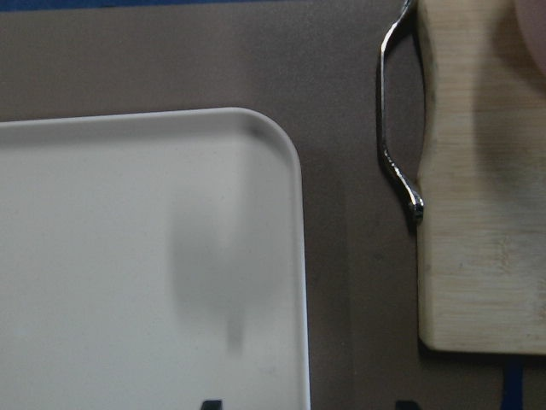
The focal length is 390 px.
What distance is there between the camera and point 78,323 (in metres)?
0.201

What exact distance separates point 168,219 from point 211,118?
5.6 centimetres

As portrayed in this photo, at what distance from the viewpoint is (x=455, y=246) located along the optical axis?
17.4 cm

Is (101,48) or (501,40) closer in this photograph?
(501,40)

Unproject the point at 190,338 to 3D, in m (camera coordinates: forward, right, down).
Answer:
(0.195, -0.041, 0.067)

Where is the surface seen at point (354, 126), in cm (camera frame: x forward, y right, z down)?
(19.3, 3.9, -3.8)

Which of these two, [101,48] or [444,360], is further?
[101,48]

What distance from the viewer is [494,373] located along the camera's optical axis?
0.181 meters

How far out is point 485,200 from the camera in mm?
174

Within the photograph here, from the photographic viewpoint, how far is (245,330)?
0.192 metres

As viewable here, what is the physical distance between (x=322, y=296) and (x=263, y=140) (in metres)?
0.082

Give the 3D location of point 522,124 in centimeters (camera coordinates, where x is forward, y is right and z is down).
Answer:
(17.3, 10.9, -3.5)

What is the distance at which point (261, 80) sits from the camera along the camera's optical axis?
200mm

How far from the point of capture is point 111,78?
21.0cm

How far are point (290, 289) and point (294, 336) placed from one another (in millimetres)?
23

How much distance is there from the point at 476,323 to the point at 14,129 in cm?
24.8

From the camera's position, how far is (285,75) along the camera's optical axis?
19.8 cm

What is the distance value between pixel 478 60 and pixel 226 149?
123 millimetres

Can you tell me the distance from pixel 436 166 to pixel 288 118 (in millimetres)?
73

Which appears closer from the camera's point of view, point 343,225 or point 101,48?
point 343,225

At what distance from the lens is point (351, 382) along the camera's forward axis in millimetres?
185
